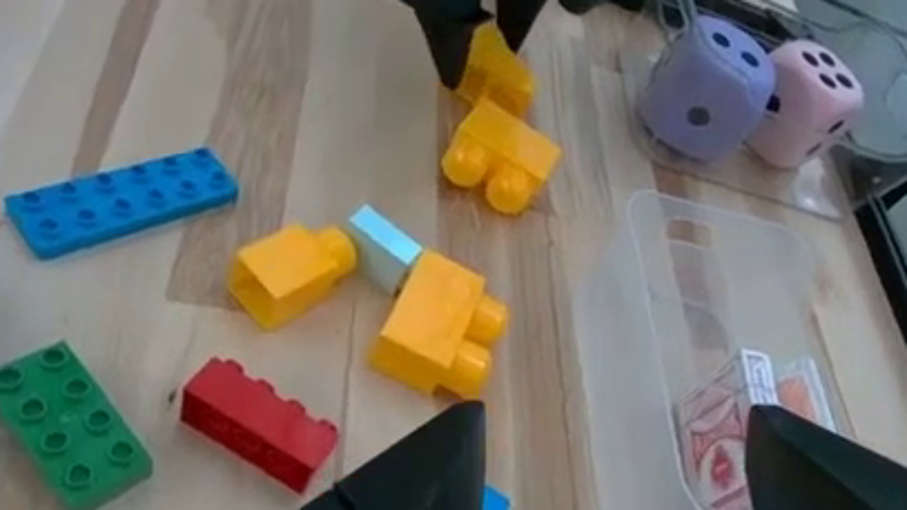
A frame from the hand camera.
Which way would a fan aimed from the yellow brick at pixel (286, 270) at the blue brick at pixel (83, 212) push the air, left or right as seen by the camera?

left

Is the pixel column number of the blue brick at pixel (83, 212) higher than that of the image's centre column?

no

